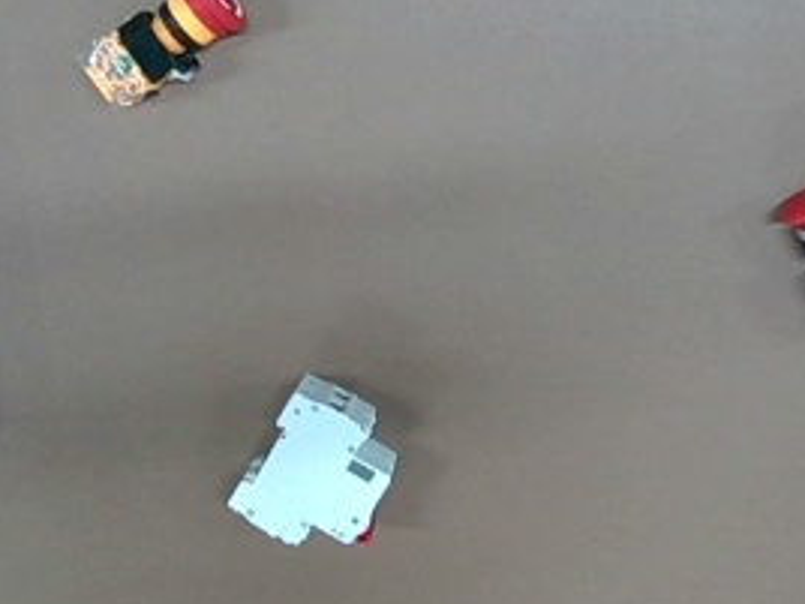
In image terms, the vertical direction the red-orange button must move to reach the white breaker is down.
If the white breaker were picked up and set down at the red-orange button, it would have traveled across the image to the left.
